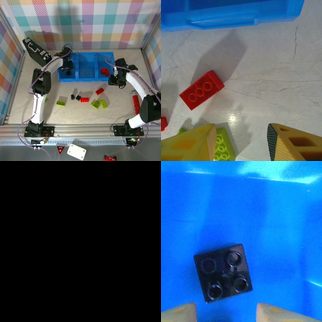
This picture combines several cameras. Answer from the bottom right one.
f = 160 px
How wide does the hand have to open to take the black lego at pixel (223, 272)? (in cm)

It's about 3 cm across.

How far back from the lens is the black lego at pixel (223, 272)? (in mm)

Approximately 99 mm.

